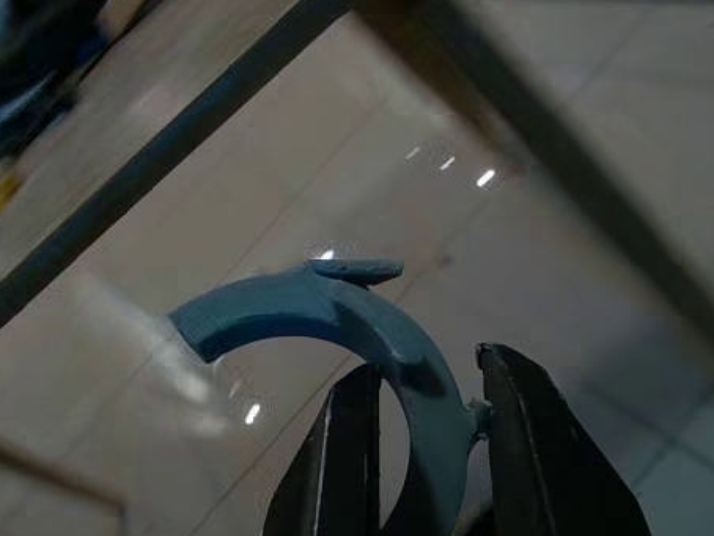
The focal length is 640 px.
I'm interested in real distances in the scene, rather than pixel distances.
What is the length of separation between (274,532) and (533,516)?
0.097 feet

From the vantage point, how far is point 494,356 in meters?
0.10

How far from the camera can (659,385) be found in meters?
0.91

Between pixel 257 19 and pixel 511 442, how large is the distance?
29.1cm

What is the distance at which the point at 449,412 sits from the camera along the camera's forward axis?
93 mm

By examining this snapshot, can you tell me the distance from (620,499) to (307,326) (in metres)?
0.06

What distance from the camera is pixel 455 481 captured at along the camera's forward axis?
9.1 centimetres

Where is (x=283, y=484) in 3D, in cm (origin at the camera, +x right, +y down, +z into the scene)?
(-0.9, 2.8, 8.0)

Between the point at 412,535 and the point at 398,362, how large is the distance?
0.03 metres

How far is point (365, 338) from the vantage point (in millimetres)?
102

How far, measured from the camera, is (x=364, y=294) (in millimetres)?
107

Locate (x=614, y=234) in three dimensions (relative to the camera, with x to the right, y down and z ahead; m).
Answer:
(0.236, -0.030, 0.575)

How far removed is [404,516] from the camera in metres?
0.10

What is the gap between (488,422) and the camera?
0.300 ft

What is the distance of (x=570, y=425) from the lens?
8.3 centimetres

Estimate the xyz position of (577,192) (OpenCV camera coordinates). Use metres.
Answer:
(0.190, -0.065, 0.542)
